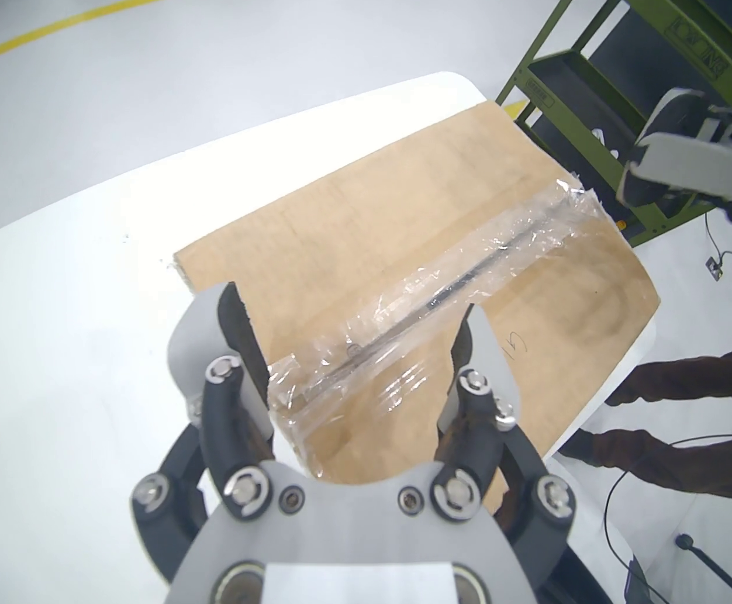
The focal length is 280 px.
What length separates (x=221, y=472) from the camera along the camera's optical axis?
6.0 centimetres

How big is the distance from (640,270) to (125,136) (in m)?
1.531

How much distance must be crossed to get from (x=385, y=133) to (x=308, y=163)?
0.450 feet

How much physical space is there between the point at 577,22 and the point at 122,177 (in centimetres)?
337.9

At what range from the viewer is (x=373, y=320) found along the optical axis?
0.176 metres

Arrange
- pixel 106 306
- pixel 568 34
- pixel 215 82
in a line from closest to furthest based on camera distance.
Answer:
pixel 106 306 → pixel 215 82 → pixel 568 34

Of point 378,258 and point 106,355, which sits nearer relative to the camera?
point 378,258

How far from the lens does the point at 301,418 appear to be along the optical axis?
6.01 inches

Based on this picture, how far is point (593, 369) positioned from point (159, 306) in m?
0.420

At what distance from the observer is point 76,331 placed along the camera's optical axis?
278mm

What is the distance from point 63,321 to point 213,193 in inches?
9.00

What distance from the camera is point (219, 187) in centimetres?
35.9

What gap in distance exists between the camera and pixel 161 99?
1.069 metres

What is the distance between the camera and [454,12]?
5.506ft

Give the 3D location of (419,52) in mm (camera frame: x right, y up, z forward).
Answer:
(295, 1365, 1477)

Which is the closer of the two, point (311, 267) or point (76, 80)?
point (311, 267)

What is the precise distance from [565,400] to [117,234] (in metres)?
0.484

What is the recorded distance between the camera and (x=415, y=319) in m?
0.182

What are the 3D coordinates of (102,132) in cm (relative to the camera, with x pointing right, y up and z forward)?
(-103.6, 66.9, 97.7)

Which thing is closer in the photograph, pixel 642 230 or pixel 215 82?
pixel 642 230

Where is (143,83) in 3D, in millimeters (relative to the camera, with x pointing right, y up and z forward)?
(-952, 937, 1072)

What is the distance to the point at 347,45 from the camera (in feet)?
4.514

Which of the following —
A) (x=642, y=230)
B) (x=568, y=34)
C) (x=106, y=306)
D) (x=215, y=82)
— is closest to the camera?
(x=106, y=306)
